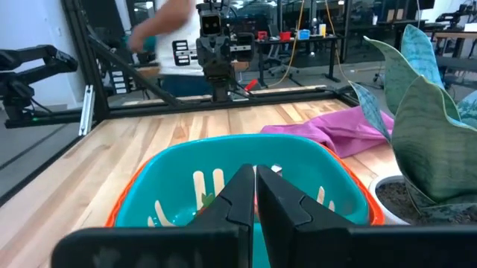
The sideways correction needed to align the end effector with the basket seen at column 194, row 167 is 0.07 m left.
Along where the gripper points, the separation between its tips and the basket seen at column 194, row 167 is 0.19 m.
